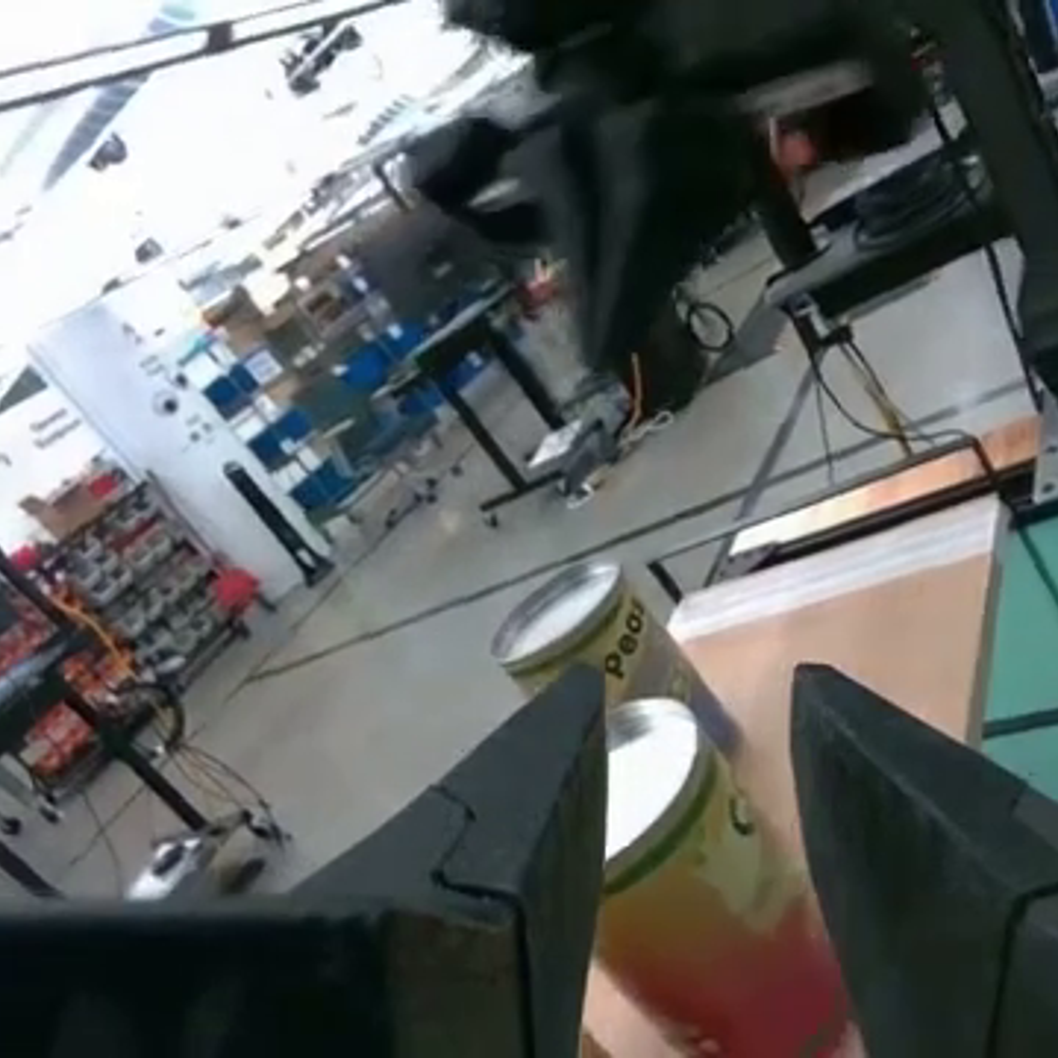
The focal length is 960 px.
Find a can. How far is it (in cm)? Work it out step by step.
Pixel: (712, 950)
Edge pixels: (602, 967), (779, 846)
Apparent size = √((779 − 602)² + (967 − 846)²) = 214 px
Real size ≈ 5.9 cm
Distance = focal length × real size / apparent size = 960 × 5.9 / 214 = 26.5 cm
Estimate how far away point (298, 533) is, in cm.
581.6
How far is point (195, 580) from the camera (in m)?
5.668
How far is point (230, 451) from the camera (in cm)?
561.1
